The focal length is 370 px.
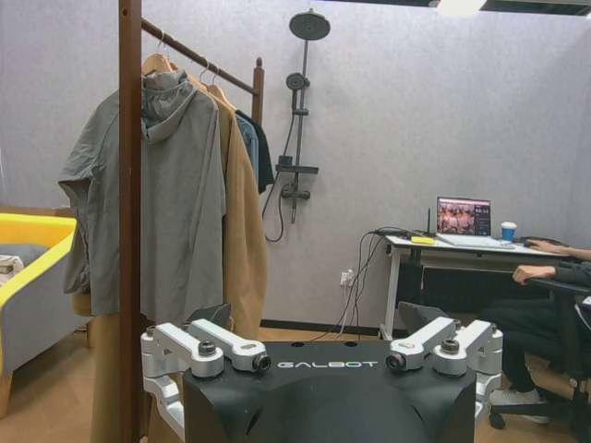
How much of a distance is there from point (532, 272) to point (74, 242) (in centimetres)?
160.4

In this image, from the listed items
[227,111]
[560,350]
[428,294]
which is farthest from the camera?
[428,294]

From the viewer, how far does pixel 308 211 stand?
243.8 cm

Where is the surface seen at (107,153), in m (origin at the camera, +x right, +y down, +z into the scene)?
(-0.527, -0.203, 1.004)

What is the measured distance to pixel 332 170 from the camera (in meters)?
2.402

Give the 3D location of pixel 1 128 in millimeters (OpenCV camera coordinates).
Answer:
(-2014, -668, 2451)

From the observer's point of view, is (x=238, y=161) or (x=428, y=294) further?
(x=428, y=294)

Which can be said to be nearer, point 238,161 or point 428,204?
point 238,161

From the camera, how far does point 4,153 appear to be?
2469 mm

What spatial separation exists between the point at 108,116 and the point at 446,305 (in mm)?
1842

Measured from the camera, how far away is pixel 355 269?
2.476 metres

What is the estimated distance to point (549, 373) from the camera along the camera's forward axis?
6.920 ft

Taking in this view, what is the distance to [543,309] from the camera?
1.558m

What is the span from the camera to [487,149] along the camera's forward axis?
236.0cm

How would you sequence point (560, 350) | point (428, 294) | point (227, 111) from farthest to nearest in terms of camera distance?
point (428, 294)
point (560, 350)
point (227, 111)

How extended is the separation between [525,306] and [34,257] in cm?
234.4

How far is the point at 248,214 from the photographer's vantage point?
3.278ft

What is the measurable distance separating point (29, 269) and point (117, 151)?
97.3cm

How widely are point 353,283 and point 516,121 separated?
4.922ft

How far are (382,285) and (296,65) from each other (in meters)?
1.554

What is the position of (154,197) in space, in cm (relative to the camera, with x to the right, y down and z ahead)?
(-37.5, -7.6, 95.3)

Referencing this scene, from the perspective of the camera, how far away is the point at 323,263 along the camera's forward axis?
247.8 cm
